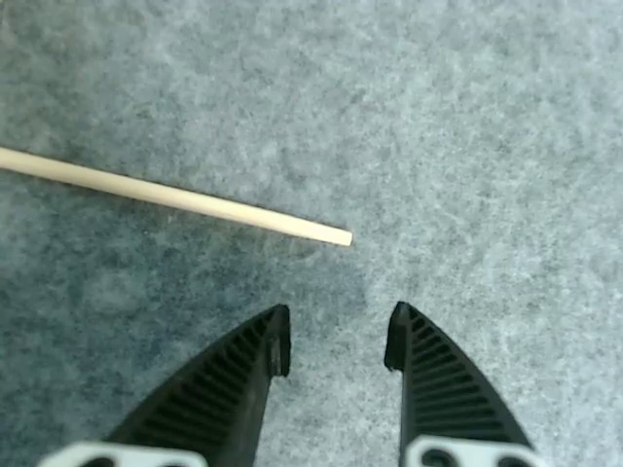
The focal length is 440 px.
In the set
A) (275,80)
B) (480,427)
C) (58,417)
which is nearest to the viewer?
(480,427)

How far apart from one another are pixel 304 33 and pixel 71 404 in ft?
0.438

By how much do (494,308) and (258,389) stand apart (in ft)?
0.288

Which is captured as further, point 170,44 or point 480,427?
point 170,44

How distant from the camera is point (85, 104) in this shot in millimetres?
134

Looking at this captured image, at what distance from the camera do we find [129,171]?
133 millimetres

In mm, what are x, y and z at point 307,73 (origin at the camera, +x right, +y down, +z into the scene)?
(-5, -53, 145)

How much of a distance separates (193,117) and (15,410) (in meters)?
0.098

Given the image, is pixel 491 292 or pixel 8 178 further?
pixel 491 292

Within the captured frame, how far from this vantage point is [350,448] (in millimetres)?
134

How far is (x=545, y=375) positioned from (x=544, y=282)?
31 mm

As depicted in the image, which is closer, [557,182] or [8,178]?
[8,178]

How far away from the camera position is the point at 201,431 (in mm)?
81

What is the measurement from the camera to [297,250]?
0.139 m

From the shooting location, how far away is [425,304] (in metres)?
0.144

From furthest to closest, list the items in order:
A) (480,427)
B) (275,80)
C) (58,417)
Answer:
(275,80) → (58,417) → (480,427)

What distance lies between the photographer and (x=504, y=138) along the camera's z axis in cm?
15.5

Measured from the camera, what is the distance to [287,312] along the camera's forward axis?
0.400 feet

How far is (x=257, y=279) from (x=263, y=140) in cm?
4.4

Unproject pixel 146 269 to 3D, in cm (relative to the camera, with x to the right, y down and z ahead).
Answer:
(-5.2, 1.0, 13.1)

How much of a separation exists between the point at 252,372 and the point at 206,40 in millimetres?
106

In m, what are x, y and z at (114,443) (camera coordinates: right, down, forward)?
(-0.035, 0.035, 0.074)

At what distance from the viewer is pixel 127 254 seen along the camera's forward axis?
13.0 cm
